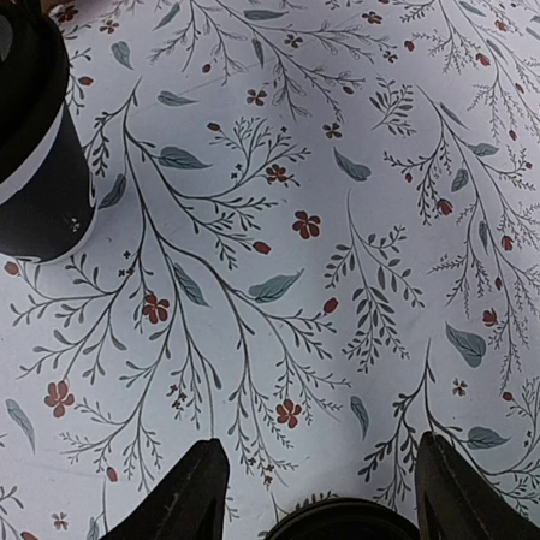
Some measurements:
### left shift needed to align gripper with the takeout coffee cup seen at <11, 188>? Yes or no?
yes

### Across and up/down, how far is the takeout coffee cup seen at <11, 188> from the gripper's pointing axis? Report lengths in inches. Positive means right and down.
[-4.0, -2.3]

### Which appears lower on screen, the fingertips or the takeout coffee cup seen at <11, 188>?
the fingertips

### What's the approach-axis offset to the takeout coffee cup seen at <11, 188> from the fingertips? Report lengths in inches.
1.8

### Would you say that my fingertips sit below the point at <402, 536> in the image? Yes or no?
no

